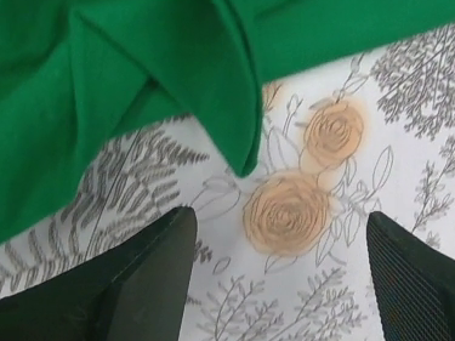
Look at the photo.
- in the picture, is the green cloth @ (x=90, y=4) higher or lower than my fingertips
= higher
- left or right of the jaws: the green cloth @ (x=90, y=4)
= left
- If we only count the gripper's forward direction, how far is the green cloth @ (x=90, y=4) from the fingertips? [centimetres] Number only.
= 4.5
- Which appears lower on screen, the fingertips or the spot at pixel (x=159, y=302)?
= the spot at pixel (x=159, y=302)
